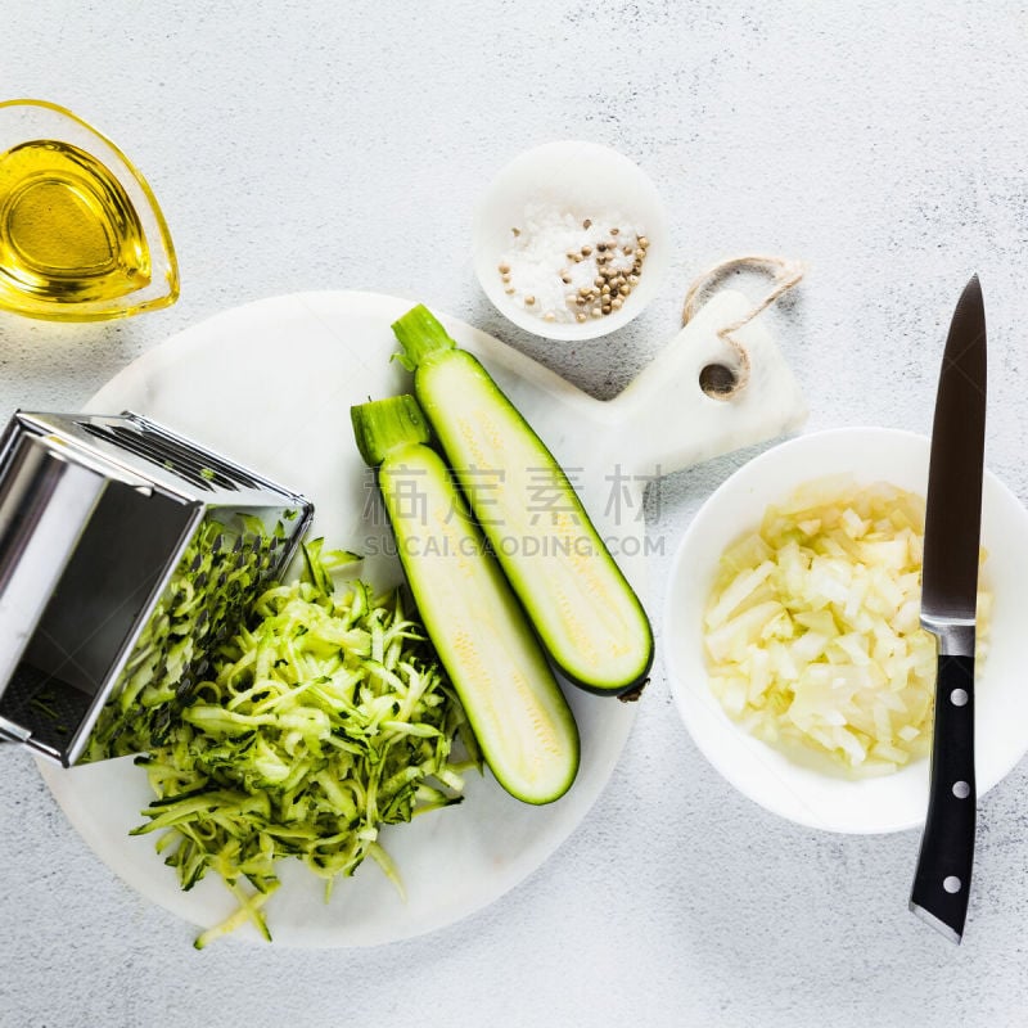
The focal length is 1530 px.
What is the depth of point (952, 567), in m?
0.570
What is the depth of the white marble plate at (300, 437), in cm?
60.4
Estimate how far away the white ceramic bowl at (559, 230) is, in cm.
60.4
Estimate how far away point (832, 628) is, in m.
0.584
